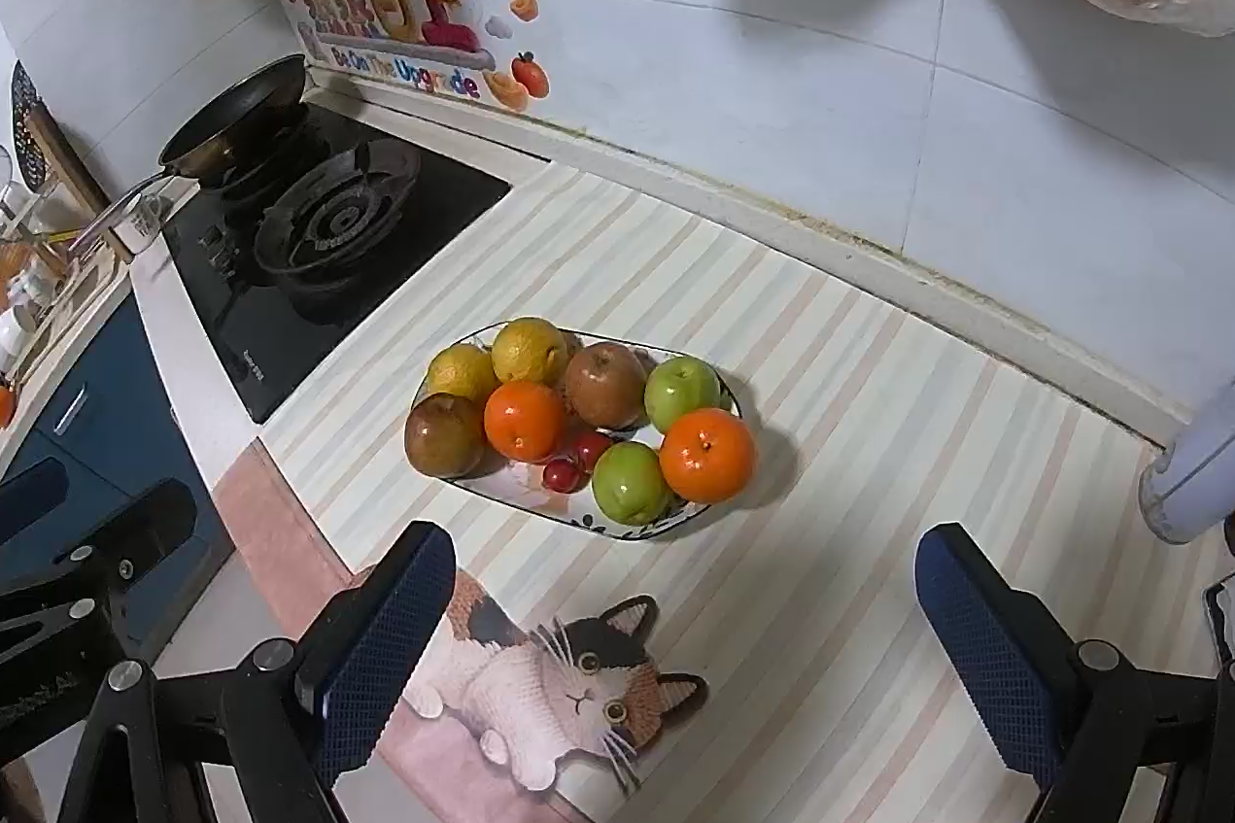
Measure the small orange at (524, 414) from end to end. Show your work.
Physical size ≈ 6.0 cm
Opposite edges: (524, 381), (524, 462)
Size in the image = 462 - 381 = 81 px
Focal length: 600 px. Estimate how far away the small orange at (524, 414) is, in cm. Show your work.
Distance = focal length × physical size / size in the image = 600 × 6.0 / 81 = 44.4 cm
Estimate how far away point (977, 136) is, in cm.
35.9
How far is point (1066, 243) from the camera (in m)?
0.367
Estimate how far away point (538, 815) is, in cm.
31.2
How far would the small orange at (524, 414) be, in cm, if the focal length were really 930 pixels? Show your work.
Distance = focal length × physical size / size in the image = 930 × 6.0 / 81 = 68.9 cm
